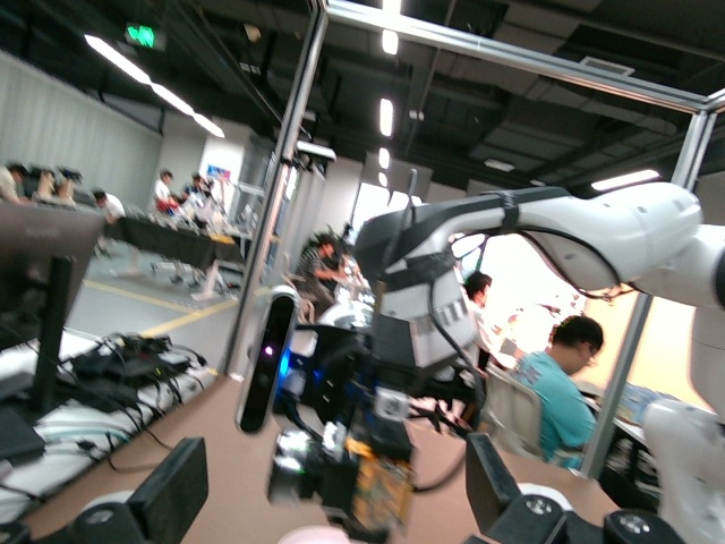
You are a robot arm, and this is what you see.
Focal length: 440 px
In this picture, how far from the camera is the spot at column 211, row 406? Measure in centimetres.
115.8 centimetres

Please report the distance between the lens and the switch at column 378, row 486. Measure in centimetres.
30.2 centimetres

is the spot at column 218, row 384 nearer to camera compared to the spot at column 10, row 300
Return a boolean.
False

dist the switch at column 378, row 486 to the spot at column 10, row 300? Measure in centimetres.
90.2 centimetres

